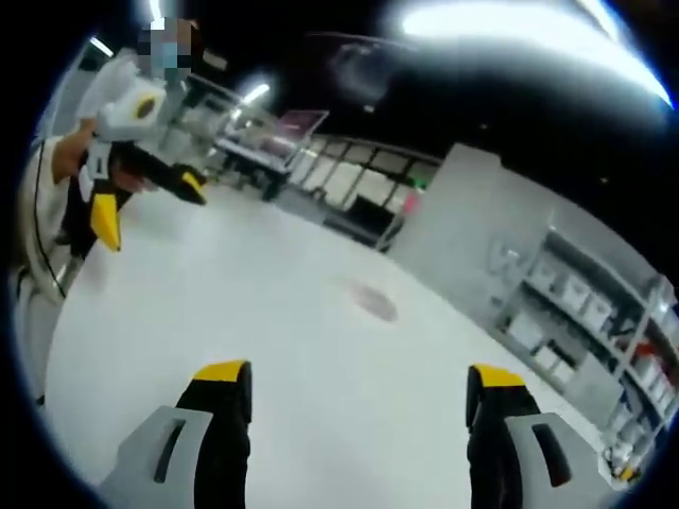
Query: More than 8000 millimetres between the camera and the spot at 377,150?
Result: No.
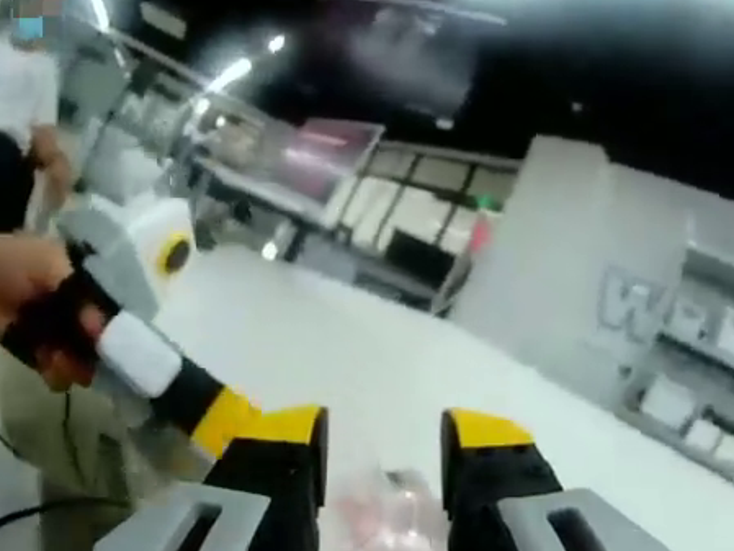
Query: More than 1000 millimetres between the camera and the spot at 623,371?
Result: Yes.
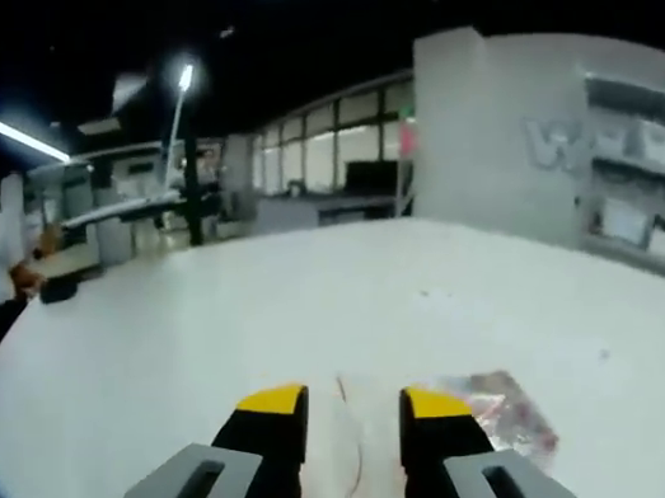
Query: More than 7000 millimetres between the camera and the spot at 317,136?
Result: No.
